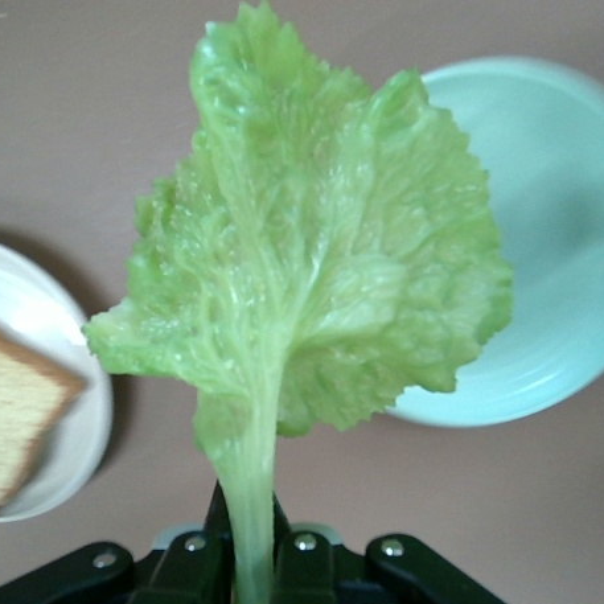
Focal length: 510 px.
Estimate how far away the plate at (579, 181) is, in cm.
28.4
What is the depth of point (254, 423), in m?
0.136
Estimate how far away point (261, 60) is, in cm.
12.2
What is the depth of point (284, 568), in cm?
10.3
